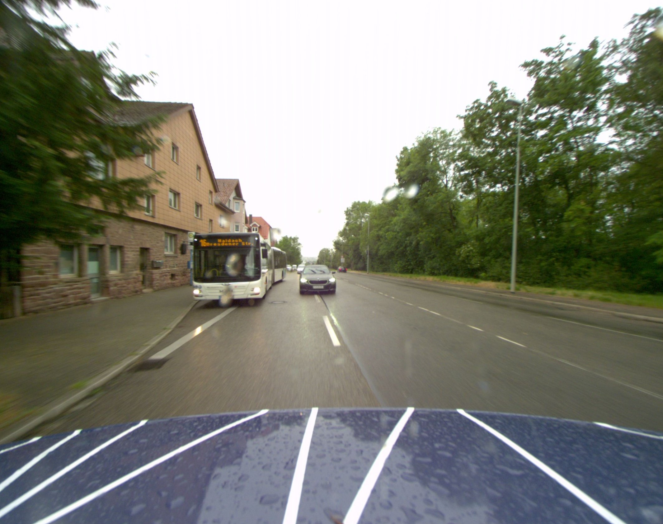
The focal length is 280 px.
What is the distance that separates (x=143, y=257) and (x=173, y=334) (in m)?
8.79

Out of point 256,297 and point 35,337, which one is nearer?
point 35,337

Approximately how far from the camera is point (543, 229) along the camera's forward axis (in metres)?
18.6

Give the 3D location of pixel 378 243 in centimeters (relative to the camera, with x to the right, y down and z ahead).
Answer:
(768, -312, 4834)

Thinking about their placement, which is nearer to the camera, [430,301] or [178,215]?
[430,301]

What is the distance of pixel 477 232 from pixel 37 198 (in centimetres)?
2535

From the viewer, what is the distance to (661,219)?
53.8 feet

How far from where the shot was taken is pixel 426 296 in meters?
13.8

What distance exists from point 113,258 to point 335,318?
32.9ft

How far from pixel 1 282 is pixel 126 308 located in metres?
3.42

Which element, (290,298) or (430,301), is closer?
(430,301)

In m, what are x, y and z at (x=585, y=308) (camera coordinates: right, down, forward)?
(9.43, 1.74, 11.11)

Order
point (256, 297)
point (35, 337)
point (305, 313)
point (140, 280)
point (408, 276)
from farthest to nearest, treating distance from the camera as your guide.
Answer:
point (408, 276) > point (140, 280) > point (256, 297) > point (305, 313) > point (35, 337)

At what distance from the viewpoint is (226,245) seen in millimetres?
10157

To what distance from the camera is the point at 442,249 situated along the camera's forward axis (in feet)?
100

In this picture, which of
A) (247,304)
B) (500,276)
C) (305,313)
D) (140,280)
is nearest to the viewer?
(305,313)

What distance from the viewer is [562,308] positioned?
11655mm

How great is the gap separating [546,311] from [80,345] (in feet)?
45.4

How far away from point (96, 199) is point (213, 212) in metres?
18.9

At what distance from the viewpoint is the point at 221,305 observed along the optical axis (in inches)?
391

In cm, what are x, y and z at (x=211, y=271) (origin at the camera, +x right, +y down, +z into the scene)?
(-533, 43, 1225)

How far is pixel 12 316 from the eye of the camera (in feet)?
22.6

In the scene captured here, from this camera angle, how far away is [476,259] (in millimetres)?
24896
